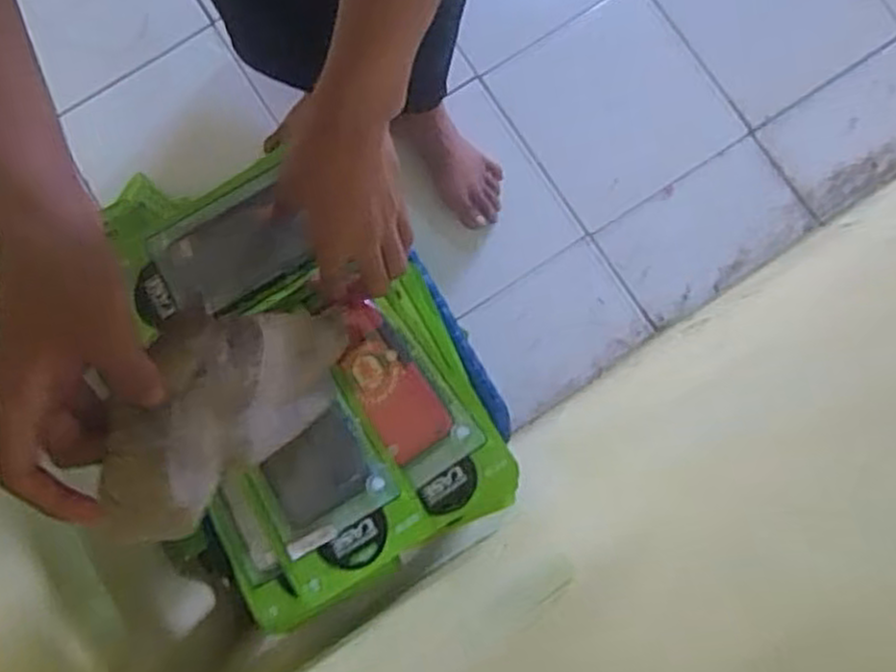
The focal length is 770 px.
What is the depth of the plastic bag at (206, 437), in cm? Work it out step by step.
Opposite edges: (99, 526), (338, 310)
Real span ≈ 20.4 cm
Span in pixels = √((338 − 99)² + (526 − 310)²) = 322 px
Distance from the camera = focal length × real span / span in pixels = 770 × 20.4 / 322 = 48.8 cm
